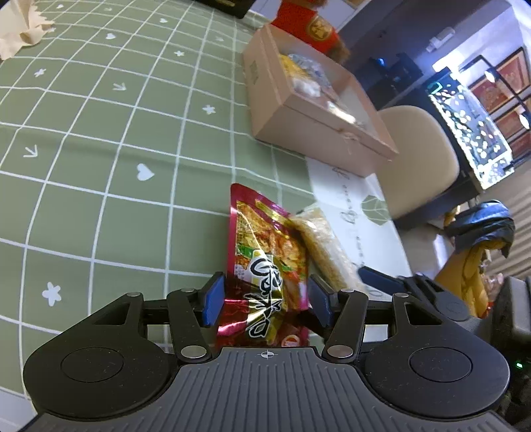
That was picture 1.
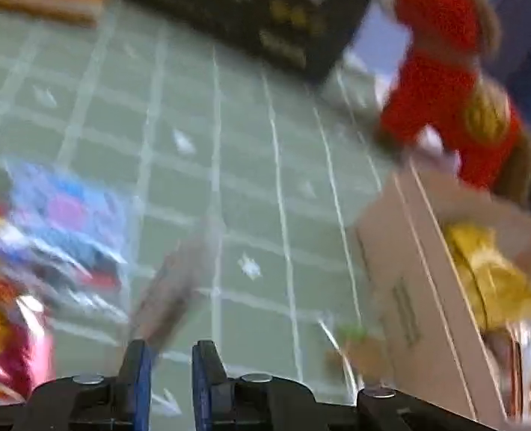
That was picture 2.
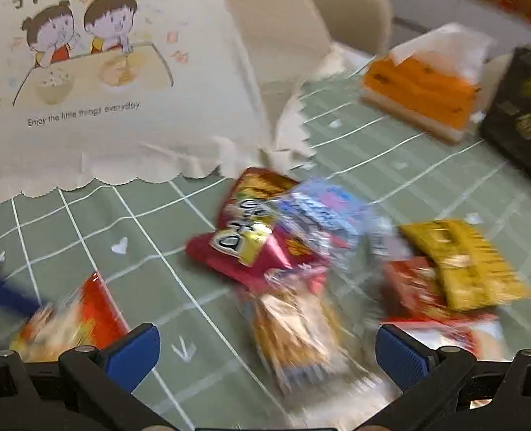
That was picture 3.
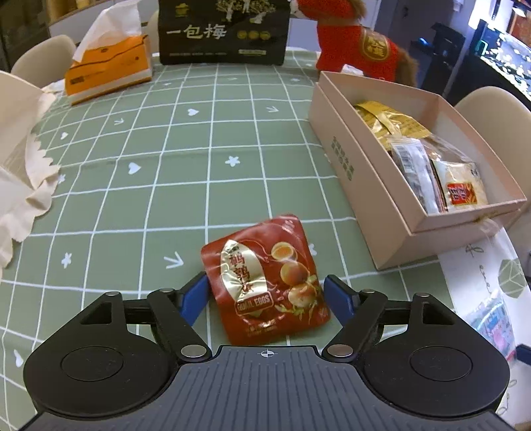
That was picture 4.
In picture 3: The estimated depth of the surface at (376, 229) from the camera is 0.30 m.
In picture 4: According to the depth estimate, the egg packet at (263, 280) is 0.13 m from the camera.
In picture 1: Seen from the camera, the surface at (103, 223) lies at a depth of 0.14 m.
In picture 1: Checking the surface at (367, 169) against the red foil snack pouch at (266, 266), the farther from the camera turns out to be the surface at (367, 169).
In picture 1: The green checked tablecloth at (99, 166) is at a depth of 0.15 m.
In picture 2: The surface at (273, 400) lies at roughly 0.10 m from the camera.
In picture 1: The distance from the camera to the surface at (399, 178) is 0.72 m.
